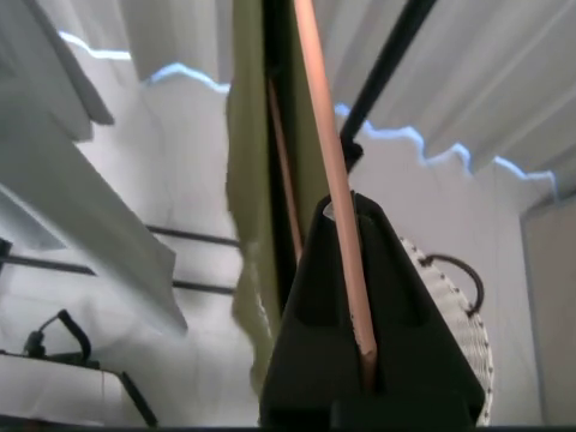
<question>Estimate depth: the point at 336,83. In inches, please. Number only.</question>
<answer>46.5</answer>
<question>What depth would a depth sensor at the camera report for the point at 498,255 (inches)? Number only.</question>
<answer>52.9</answer>
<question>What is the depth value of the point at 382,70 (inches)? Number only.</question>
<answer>14.8</answer>
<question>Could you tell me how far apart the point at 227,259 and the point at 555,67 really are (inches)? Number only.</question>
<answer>40.9</answer>
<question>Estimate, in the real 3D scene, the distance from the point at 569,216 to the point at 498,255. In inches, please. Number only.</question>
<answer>10.2</answer>
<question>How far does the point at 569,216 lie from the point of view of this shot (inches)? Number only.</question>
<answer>49.0</answer>
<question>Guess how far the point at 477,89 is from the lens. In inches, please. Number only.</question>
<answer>43.4</answer>
